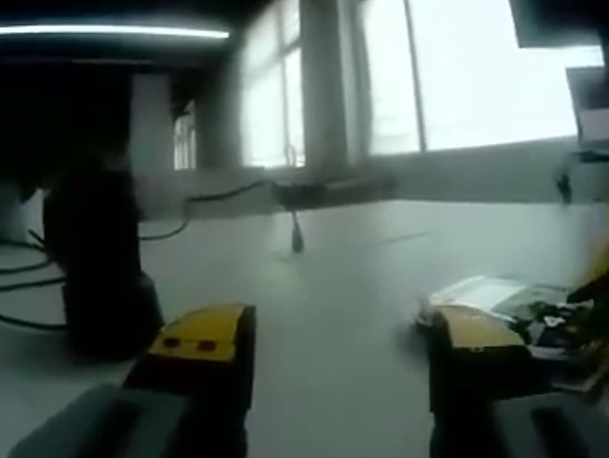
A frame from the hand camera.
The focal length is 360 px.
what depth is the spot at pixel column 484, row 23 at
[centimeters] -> Close to 144 centimetres.
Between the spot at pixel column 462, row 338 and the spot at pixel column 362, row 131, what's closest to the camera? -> The spot at pixel column 462, row 338 is closer.
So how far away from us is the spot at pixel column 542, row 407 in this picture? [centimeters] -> 6 centimetres.
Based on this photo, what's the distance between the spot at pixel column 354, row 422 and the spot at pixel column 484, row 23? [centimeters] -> Just about 188 centimetres.
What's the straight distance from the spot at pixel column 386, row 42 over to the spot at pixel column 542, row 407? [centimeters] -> It comes to 241 centimetres.
